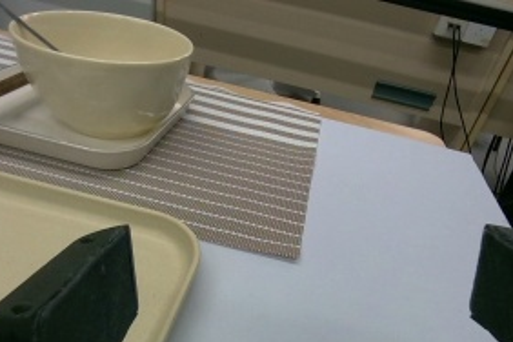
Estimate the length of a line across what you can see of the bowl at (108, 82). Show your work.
True size: about 10.3 cm
Edge pixels: (24, 74), (186, 74)
Apparent size = 186 - 24 = 162 px
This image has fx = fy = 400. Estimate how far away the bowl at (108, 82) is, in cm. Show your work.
Distance from the camera = focal length * true size / apparent size = 400 * 10.3 / 162 = 25.4 cm
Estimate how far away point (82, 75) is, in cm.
23.8
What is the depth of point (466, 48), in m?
1.24
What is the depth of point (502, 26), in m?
0.93
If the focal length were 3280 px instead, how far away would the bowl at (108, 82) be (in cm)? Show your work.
Distance from the camera = focal length * true size / apparent size = 3280 * 10.3 / 162 = 208.5 cm
